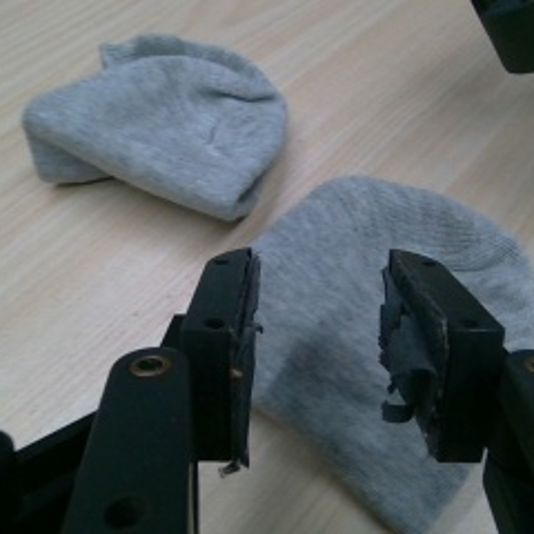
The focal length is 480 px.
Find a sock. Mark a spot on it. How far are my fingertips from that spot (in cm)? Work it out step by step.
Where the fingertips would meet: at (321, 299), depth ≈ 11.4 cm
Sock: at (170, 123), depth ≈ 17.2 cm
Ahead = object depth − fingertip depth = 17.2 − 11.4 = 5.8 cm
Right of the fingertips ≈ -4.9 cm
Down from the fingertips ≈ -5.9 cm
Straight-line distance = √(ahead² + right² + down²) = √(5.8² + (-4.9)² + (-5.9)²) = 9.6 cm
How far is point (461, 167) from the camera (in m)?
0.18
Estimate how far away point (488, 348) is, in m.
0.07
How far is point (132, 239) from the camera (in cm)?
16.5
